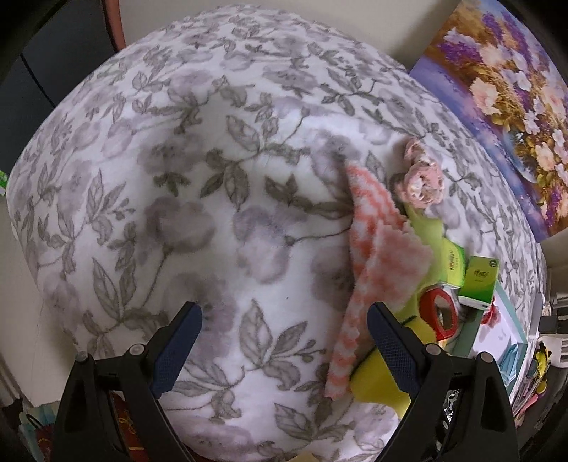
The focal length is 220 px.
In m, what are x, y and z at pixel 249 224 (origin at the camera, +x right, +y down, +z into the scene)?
(-0.027, -0.016, 0.177)

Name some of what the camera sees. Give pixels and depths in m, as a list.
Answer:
- fuzzy cloth [376,256]: 0.156 m

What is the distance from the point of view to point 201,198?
0.174 metres

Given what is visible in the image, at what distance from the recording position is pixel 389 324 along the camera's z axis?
3.48 inches

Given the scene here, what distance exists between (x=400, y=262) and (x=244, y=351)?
141mm

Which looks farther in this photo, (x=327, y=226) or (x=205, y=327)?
(x=327, y=226)

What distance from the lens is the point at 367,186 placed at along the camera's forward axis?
0.171 meters

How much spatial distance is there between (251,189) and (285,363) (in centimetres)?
14.9

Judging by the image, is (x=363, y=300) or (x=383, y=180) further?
(x=383, y=180)

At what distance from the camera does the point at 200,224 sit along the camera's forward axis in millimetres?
170

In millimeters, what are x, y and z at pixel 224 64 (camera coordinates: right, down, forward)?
(-80, -246, 216)

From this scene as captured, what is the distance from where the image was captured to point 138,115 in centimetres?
18.1

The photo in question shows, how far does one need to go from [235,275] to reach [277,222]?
0.055 meters

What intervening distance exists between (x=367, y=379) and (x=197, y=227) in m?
0.180

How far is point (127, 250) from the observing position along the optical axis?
0.155m

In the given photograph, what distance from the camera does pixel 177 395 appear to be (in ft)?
0.448

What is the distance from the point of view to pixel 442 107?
0.283m

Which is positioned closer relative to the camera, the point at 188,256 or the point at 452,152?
the point at 188,256
